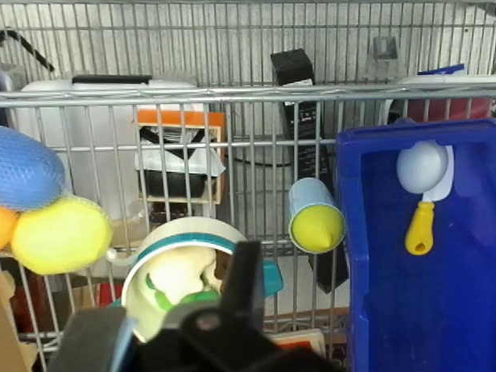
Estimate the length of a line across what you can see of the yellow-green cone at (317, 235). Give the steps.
Actual span ≈ 4.0 cm
Opposite edges: (317, 204), (317, 253)
Apparent span = 253 - 204 = 49 px
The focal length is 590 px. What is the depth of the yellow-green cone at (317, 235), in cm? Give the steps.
Depth = focal length · actual span / apparent span = 590 · 4.0 / 49 = 48.2 cm
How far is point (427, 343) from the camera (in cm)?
63.3
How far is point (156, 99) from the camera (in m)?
0.51
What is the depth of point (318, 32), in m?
1.14
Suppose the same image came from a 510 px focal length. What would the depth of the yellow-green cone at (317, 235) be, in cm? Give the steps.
Depth = focal length · actual span / apparent span = 510 · 4.0 / 49 = 41.6 cm
